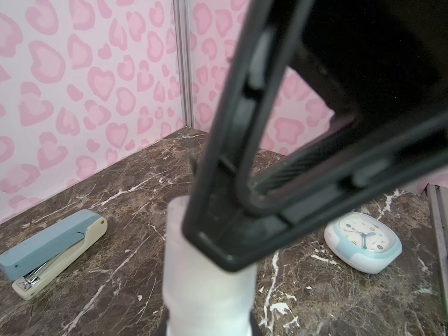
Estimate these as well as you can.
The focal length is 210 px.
Prompt: To pick up the blue-and-cream stapler, how wide is it across? Use cm. No need to be exact. Digits only.
Response: 7

Prompt: At what distance from the camera does the blue-and-cream stapler appear? Use cm. No need to be exact. Digits only.
Response: 31

